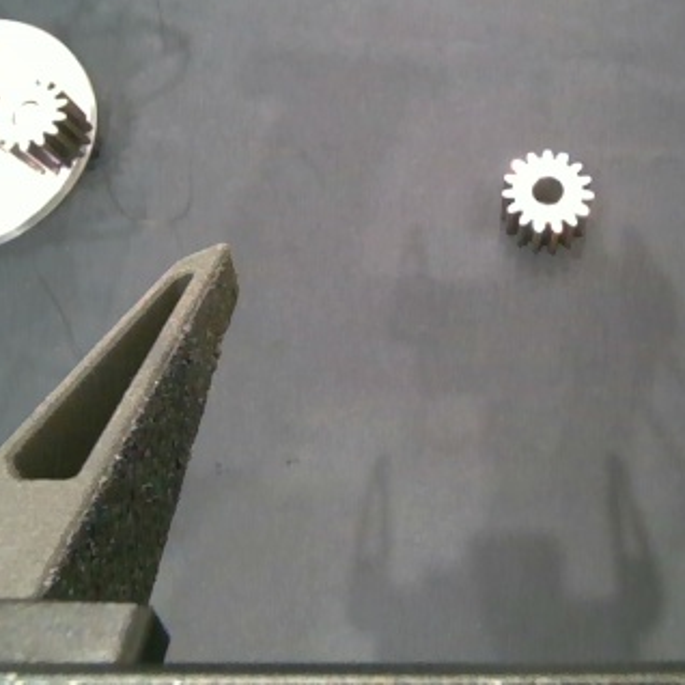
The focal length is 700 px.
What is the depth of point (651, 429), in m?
0.316
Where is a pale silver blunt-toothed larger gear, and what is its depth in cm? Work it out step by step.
Position in the image: (548, 192)
Endpoints: (539, 249), (554, 153)
Size in the image = √((554 - 539)² + (249 - 153)²) = 97 px
Physical size ≈ 4.5 cm
Depth = focal length × physical size / size in the image = 700 × 4.5 / 97 = 32.5 cm
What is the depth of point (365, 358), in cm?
33.2
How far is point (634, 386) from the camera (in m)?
0.322
